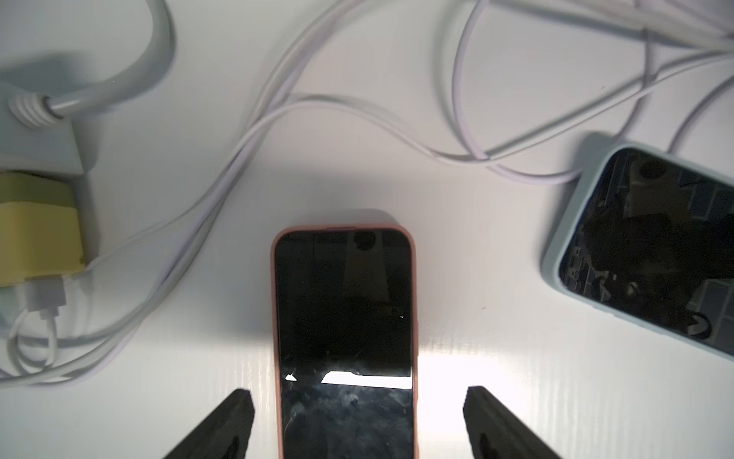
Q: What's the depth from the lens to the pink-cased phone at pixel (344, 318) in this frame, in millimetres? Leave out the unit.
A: 127
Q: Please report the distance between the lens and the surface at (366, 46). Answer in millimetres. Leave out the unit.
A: 130
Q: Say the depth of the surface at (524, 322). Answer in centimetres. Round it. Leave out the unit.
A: 13
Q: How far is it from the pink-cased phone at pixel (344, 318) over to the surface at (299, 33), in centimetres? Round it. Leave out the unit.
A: 14
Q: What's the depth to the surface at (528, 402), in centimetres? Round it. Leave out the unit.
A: 14
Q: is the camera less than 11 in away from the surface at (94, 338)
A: Yes
